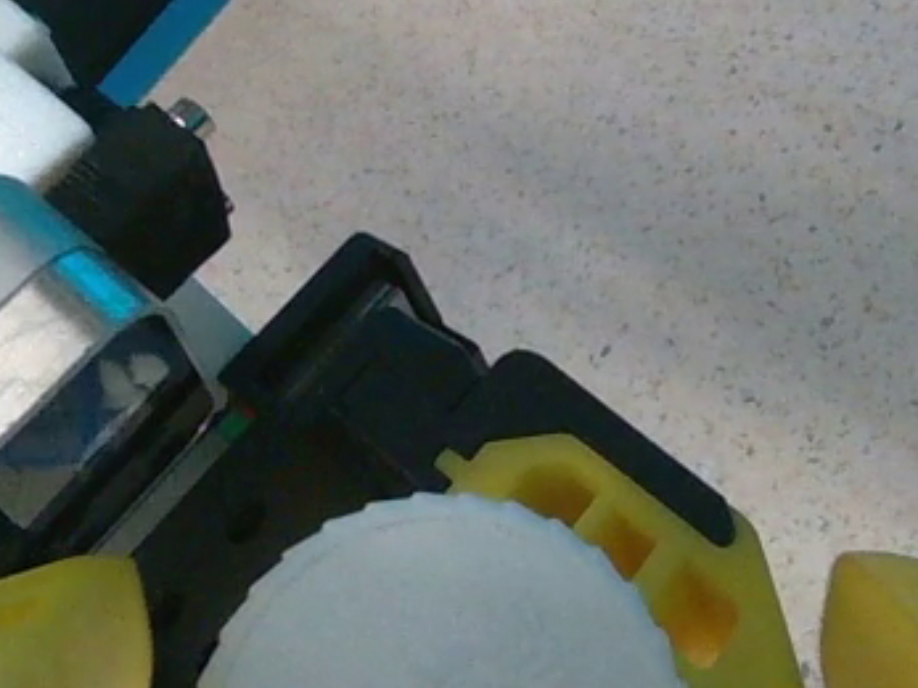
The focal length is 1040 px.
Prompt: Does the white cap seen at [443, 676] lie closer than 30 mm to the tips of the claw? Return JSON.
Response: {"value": true}

